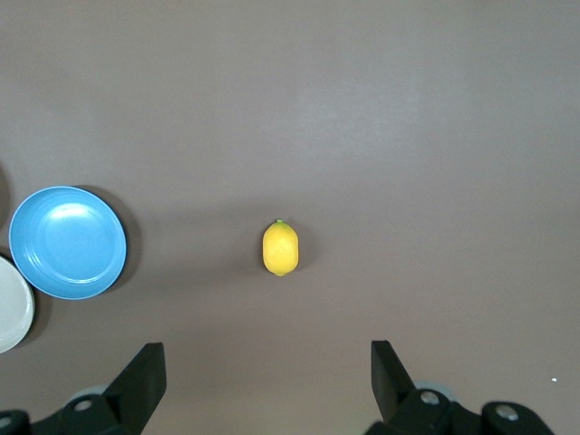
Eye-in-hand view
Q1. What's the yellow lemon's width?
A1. about 60 millimeters

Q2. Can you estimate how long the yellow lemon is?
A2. about 92 millimeters

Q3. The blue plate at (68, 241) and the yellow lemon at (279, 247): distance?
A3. about 371 millimeters

